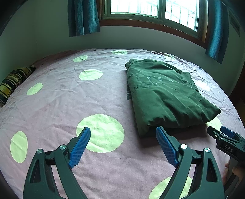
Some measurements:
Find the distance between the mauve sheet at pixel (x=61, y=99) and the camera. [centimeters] 25.9
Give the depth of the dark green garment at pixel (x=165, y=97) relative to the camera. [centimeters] 19.0
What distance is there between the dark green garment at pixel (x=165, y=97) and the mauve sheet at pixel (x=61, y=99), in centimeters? 30.2
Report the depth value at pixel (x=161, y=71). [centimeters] 29.1
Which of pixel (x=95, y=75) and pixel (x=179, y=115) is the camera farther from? pixel (x=95, y=75)
